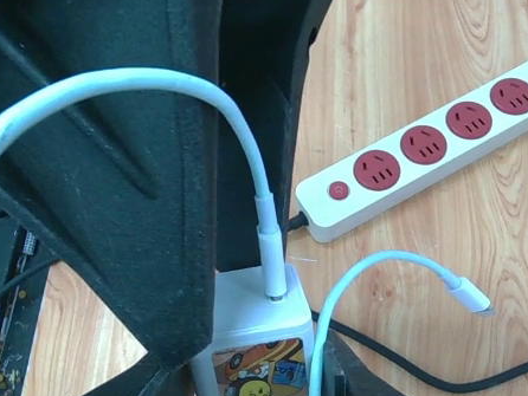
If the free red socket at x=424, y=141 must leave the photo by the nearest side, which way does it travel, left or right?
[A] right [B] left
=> [A] right
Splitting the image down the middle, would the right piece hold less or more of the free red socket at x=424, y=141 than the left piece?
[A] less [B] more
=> [B] more
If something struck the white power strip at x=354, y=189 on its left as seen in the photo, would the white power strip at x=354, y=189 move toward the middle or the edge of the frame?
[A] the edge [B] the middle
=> [A] the edge
